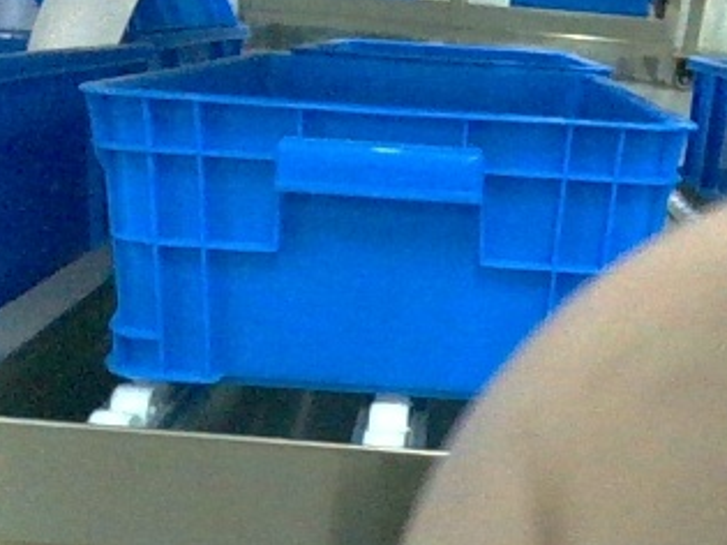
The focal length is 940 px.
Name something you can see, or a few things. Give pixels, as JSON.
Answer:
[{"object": "tray", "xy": [386, 294]}]

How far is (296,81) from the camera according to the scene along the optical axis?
0.89m

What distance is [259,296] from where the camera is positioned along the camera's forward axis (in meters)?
0.54

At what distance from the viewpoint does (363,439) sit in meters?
0.51

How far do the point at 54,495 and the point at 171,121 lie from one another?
0.654 feet

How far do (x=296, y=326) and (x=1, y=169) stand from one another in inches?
8.28

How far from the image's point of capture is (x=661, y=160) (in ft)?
1.64

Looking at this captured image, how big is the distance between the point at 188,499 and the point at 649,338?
0.42 meters

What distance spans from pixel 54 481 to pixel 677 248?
1.423 ft

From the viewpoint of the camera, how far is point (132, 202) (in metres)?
0.52

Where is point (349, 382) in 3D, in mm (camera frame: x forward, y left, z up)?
(542, 8, -65)

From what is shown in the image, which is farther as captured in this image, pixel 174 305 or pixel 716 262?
pixel 174 305

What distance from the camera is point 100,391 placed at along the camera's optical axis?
24.05 inches

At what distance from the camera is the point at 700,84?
114.1cm

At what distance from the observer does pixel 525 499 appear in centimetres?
7.1

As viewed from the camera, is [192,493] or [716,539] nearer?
[716,539]

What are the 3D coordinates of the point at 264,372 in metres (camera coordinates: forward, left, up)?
(0.545, 0.057, -0.059)
